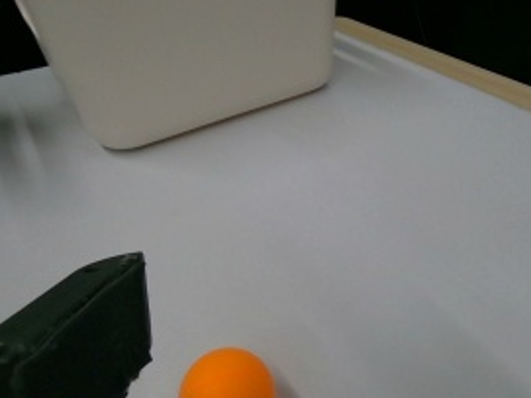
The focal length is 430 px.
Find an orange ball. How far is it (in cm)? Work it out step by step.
Position in the image: (228, 393)
Endpoints: (179, 397), (273, 397)
Span in pixels = 273 - 179 = 94 px
Real span ≈ 3.8 cm
Distance = focal length * real span / span in pixels = 430 * 3.8 / 94 = 17.4 cm
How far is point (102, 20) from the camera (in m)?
0.288
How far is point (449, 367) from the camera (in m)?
0.207
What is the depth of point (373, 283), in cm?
24.8
